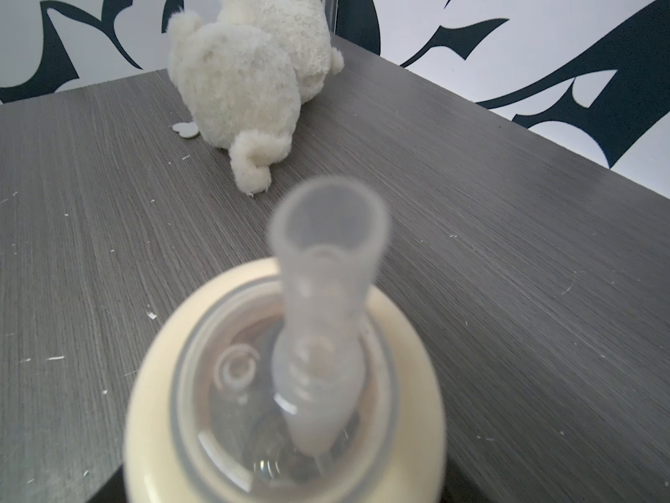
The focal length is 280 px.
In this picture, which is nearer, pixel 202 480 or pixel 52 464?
pixel 202 480

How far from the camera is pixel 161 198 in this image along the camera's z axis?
9.65 inches

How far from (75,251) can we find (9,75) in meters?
0.403

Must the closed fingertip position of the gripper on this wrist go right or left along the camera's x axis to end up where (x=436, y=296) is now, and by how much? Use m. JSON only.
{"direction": "right", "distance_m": 0.082}

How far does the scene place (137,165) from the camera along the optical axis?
10.73 inches

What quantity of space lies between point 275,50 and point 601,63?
1.131 ft

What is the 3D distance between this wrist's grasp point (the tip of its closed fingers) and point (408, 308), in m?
0.125

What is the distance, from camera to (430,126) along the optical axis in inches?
14.46

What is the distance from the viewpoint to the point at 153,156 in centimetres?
28.4

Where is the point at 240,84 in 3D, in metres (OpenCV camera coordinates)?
(-0.078, -0.128, 0.224)

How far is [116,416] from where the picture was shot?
139 millimetres

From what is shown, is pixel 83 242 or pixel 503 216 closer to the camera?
pixel 83 242

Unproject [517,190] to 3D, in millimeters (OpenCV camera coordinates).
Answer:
(175, -55, 300)

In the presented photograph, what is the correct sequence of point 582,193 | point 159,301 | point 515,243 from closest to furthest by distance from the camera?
1. point 159,301
2. point 515,243
3. point 582,193

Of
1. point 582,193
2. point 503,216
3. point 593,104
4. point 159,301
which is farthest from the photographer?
point 593,104

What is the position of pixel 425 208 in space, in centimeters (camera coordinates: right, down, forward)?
(8.0, -3.7, 27.1)

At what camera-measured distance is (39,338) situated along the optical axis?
0.157m

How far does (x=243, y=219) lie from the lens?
0.238 metres

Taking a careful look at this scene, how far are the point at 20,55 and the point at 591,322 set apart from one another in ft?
2.360

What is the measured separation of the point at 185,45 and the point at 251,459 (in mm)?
287

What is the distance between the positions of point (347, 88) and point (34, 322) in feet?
1.412

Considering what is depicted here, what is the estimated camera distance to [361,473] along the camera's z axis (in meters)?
0.067

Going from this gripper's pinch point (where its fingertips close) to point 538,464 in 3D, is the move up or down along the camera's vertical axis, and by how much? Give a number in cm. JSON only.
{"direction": "down", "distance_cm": 4.9}

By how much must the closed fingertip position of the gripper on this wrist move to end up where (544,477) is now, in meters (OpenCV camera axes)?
(0.113, 0.052, 0.058)

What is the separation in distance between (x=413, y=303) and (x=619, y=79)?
33.6 cm

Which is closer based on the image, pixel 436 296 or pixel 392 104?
pixel 436 296

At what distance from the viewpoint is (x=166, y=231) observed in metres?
0.222
